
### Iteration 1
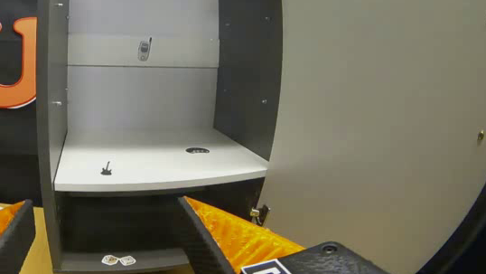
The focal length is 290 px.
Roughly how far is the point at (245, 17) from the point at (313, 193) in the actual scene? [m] 0.376
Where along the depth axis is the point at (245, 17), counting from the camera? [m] 0.522
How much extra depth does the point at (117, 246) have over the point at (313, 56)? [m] 0.086
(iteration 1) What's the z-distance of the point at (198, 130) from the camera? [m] 0.659
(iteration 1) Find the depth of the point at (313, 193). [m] 0.400

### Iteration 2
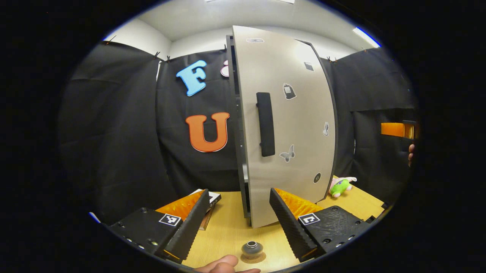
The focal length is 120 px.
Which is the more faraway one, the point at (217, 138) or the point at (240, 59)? point at (217, 138)
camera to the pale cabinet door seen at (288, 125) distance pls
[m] 0.286
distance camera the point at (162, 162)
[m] 0.731
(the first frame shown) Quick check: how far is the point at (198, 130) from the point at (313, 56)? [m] 0.356
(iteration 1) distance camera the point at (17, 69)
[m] 0.557
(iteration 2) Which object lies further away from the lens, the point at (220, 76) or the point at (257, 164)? point at (220, 76)
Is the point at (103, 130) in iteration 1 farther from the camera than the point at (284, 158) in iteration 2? Yes
